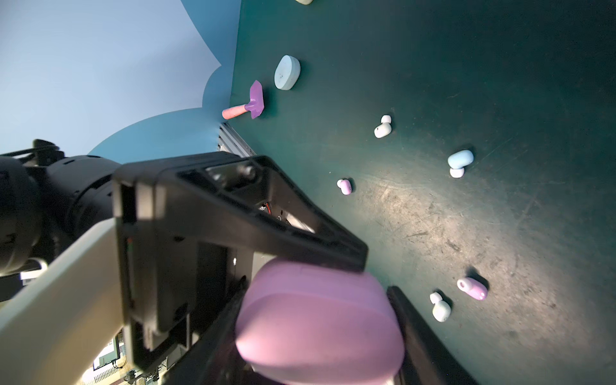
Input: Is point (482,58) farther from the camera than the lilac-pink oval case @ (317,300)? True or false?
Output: True
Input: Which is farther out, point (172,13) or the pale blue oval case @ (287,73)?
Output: Point (172,13)
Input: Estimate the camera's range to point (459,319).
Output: About 23.7 cm
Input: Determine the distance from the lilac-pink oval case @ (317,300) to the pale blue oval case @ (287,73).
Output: About 38.2 cm
